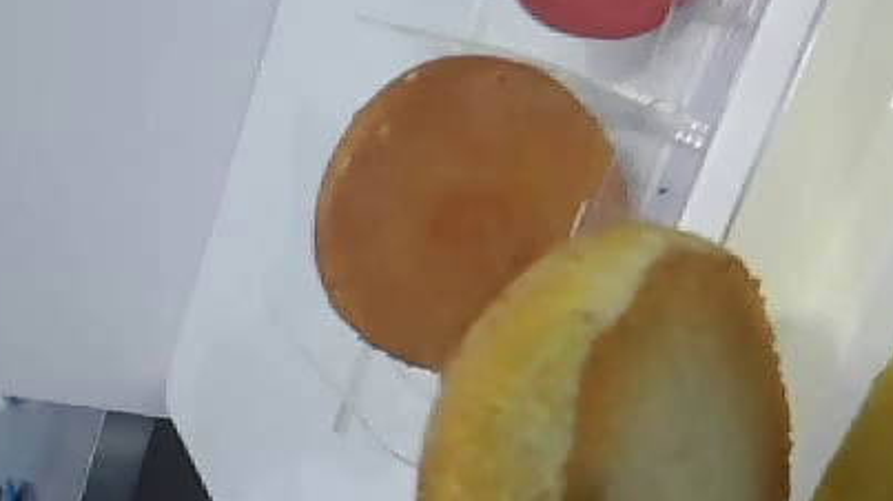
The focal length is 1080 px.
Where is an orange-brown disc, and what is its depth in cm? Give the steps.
Location: (475, 162)
Edges: (330, 296), (568, 93)
Size in the image = √((568 - 330)² + (296 - 93)²) = 313 px
Real size ≈ 8.7 cm
Depth = focal length · real size / size in the image = 1080 · 8.7 / 313 = 30.0 cm
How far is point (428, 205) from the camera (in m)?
0.295
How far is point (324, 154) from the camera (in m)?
0.568
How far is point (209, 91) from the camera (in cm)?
68.2
